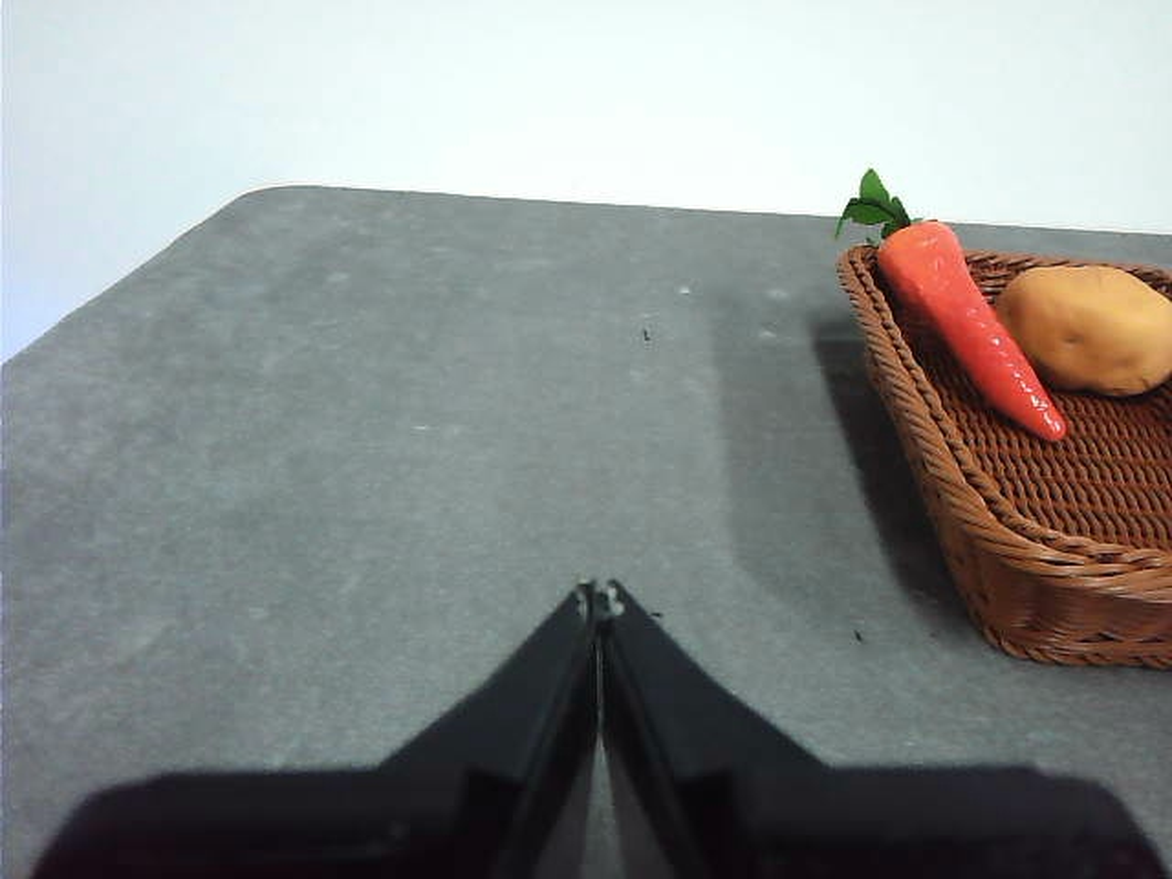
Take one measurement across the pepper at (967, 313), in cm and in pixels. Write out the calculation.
Actual size ≈ 16.8 cm
Opposite edges: (861, 192), (1065, 425)
Apparent size = √((1065 - 861)² + (425 - 192)²) = 310 px
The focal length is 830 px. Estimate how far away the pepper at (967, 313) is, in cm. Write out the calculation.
Distance from the camera = focal length · actual size / apparent size = 830 · 16.8 / 310 = 45.0 cm
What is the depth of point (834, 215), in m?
0.744
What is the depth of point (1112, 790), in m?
0.249
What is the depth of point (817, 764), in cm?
7.9
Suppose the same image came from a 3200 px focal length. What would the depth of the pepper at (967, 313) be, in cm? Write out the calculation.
Distance from the camera = focal length · actual size / apparent size = 3200 · 16.8 / 310 = 173.4 cm
